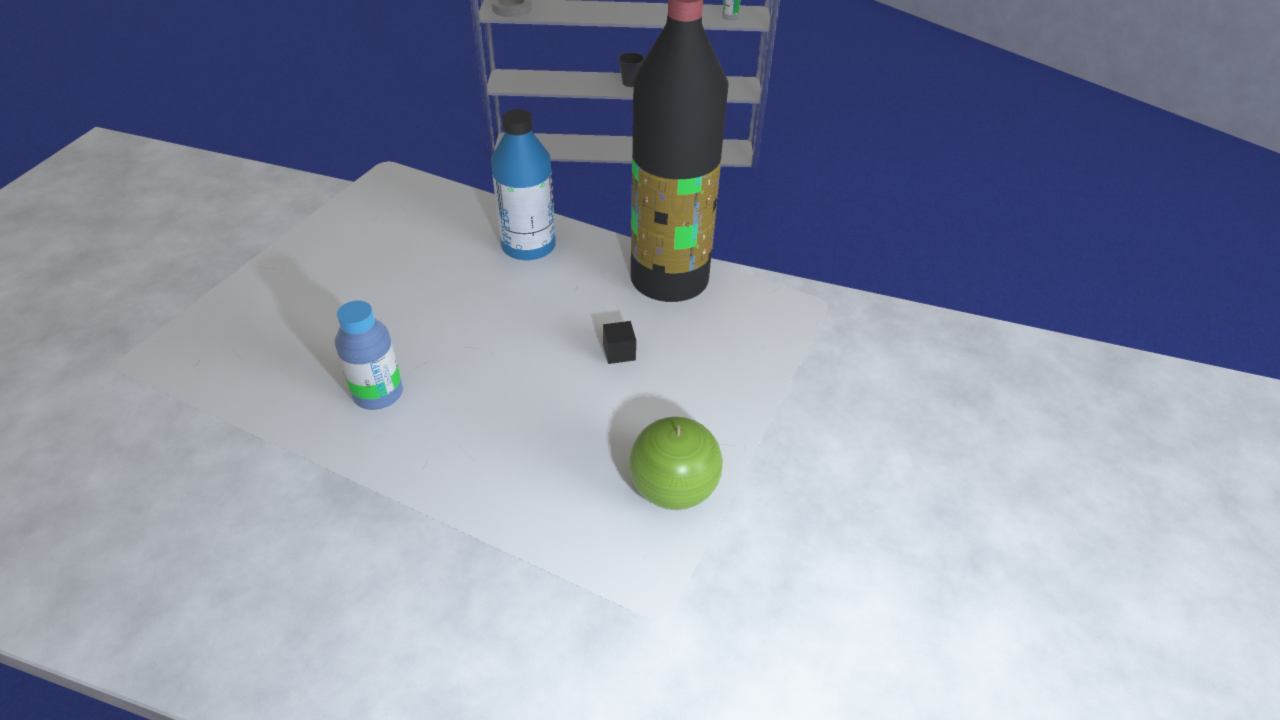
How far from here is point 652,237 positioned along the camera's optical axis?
0.868 meters

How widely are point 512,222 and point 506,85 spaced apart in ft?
6.005

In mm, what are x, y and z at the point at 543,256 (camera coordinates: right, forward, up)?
(-110, 972, 118)

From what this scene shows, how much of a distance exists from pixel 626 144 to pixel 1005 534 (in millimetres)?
2276

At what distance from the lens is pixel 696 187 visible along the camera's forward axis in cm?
82.3

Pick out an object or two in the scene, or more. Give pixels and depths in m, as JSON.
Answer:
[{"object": "bottle", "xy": [676, 158], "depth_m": 0.796}]

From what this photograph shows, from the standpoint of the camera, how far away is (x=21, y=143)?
108.16 inches

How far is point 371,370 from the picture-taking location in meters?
0.770

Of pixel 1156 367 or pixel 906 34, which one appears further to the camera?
pixel 906 34

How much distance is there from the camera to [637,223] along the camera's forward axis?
0.874 m

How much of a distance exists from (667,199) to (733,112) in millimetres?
2283

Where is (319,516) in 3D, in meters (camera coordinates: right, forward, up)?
(-0.271, 0.720, -0.132)

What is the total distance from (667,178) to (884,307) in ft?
0.943

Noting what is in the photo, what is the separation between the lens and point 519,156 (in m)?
0.883

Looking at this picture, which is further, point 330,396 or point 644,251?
point 644,251

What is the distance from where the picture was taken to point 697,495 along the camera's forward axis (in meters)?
0.694

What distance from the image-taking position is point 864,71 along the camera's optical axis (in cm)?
321.5

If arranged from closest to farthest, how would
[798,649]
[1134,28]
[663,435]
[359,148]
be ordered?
[798,649]
[663,435]
[359,148]
[1134,28]
